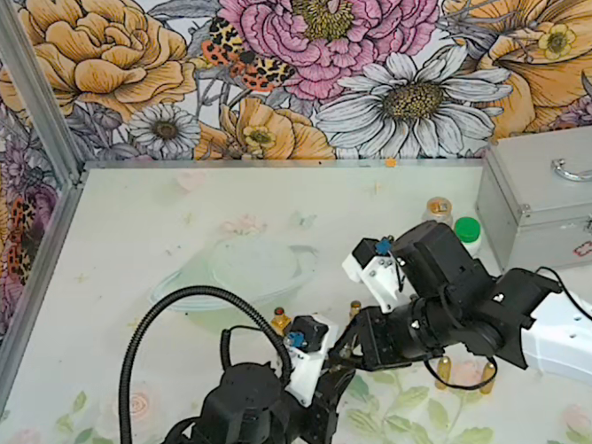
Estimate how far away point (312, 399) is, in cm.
71.7
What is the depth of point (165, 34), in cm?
107.0
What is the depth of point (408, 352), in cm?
71.6
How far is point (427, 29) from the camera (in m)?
1.068
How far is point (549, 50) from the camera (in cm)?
109.5
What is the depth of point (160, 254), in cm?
112.1
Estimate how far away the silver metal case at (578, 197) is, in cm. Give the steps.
Opposite edges: (578, 129), (578, 265)
Real size ≈ 21.3 cm
Size in the image = 265 - 129 = 136 px
Focal length ≈ 670 px
Depth = focal length × real size / size in the image = 670 × 21.3 / 136 = 104.9 cm
